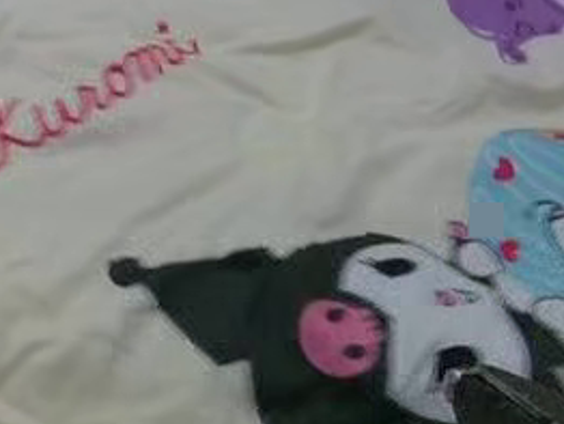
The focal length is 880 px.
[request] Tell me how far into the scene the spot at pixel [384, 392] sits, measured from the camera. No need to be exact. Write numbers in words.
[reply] Sixteen inches
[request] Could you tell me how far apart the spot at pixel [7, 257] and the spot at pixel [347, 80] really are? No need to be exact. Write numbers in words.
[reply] Eight inches
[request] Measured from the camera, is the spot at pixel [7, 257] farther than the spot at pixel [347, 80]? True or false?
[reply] False
